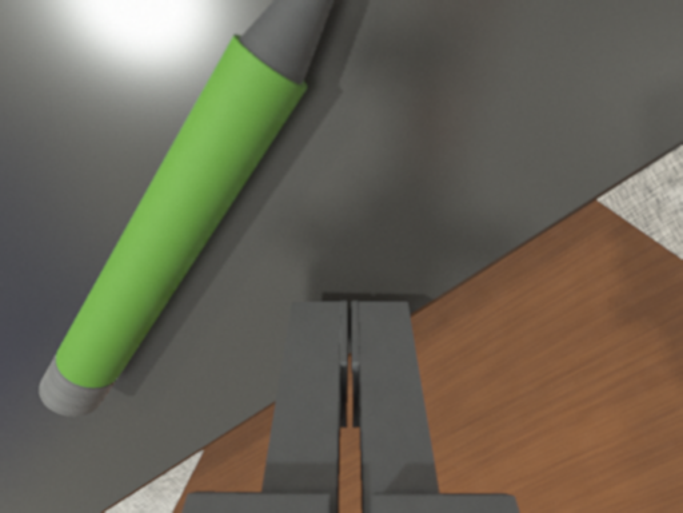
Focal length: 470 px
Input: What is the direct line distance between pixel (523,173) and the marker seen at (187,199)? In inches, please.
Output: 3.1 inches.
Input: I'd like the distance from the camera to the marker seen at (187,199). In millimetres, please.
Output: 106 millimetres.
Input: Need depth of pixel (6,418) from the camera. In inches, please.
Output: 6.5 inches.
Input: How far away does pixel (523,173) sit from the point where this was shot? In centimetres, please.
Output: 11.3 centimetres.
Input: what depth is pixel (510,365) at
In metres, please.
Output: 0.564 metres.
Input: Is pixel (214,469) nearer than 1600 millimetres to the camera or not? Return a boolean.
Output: True
